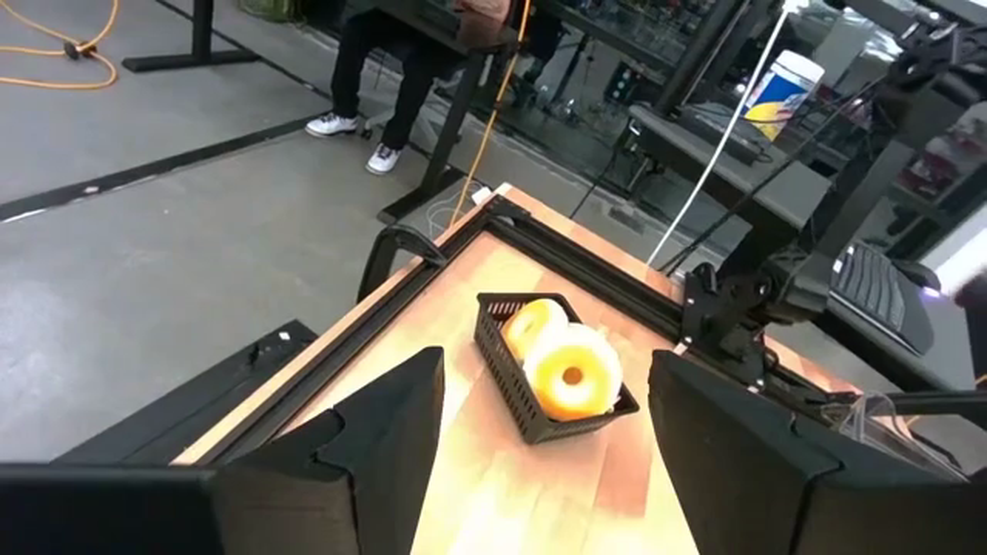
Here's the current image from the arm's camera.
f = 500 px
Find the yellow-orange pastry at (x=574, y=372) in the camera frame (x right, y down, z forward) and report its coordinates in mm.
[67, 79, 441]
